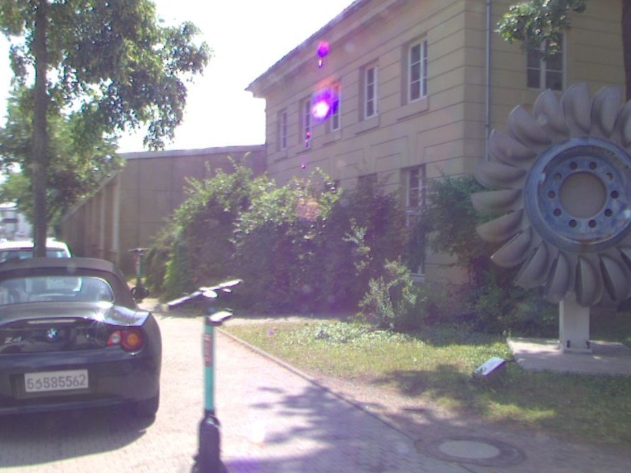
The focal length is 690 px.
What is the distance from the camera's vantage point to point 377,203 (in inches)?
634

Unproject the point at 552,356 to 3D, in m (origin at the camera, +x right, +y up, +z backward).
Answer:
(2.75, -1.33, -8.20)

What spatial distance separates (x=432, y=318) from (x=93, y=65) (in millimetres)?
6717

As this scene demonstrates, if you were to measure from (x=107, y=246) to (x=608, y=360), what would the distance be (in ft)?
96.0

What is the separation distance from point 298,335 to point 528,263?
3646mm

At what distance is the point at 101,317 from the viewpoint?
5395 mm

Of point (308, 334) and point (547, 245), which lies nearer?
point (547, 245)

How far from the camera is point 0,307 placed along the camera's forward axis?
216 inches

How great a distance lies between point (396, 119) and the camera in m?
18.2

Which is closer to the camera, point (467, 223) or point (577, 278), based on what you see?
point (577, 278)

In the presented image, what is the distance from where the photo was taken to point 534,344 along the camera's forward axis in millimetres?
9120

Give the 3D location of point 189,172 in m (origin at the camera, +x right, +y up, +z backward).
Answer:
(-5.12, 2.52, -27.75)

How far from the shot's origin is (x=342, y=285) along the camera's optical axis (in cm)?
1473

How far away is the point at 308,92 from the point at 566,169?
17194 mm

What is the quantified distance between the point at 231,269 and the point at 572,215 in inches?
313

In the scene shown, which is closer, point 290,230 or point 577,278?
point 577,278

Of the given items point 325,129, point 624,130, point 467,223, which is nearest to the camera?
point 624,130

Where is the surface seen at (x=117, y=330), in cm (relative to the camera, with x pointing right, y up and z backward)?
(-151, -69, -520)

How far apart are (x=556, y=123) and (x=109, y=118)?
640cm

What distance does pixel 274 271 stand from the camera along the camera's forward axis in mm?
14681

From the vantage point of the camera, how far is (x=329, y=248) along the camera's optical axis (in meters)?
14.3

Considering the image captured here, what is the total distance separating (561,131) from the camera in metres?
8.00

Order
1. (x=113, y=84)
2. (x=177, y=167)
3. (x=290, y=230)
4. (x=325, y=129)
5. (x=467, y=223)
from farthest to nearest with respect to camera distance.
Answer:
(x=177, y=167) → (x=325, y=129) → (x=290, y=230) → (x=467, y=223) → (x=113, y=84)
